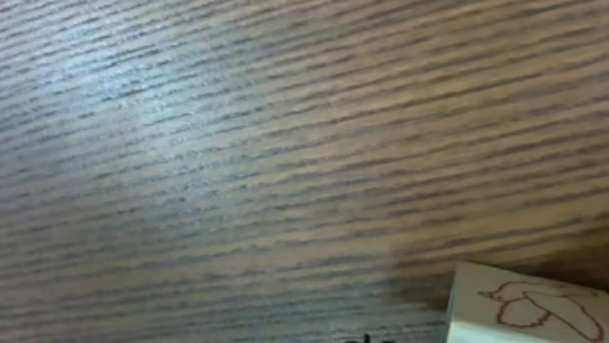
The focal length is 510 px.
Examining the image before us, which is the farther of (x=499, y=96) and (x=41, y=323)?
(x=41, y=323)

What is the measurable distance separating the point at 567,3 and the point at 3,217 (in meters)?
0.141

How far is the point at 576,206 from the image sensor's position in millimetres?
93

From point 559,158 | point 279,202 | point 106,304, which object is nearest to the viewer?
point 559,158

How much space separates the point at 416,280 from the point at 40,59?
0.101 meters

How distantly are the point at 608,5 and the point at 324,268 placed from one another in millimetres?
77

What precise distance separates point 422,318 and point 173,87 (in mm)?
74

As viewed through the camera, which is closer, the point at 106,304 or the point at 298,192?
the point at 298,192

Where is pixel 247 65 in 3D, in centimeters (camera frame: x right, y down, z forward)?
(-1.2, -2.2, 11.1)

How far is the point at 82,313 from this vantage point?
13.7cm

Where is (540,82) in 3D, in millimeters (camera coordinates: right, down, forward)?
(45, -17, 92)

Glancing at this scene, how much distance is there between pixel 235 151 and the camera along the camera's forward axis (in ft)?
0.378

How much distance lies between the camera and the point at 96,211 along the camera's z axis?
0.130 m

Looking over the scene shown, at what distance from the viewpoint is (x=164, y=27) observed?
116 millimetres

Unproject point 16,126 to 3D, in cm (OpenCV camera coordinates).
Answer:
(-6.9, -1.1, 13.3)

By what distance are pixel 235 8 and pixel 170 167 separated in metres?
0.039

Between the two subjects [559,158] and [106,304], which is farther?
[106,304]

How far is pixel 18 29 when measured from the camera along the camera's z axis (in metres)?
0.128

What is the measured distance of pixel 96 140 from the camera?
12.7 cm

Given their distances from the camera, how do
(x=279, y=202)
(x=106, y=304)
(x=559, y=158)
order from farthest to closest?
(x=106, y=304), (x=279, y=202), (x=559, y=158)

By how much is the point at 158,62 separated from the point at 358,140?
0.048 metres

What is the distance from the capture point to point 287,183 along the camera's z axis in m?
0.112

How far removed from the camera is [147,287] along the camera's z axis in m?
0.129
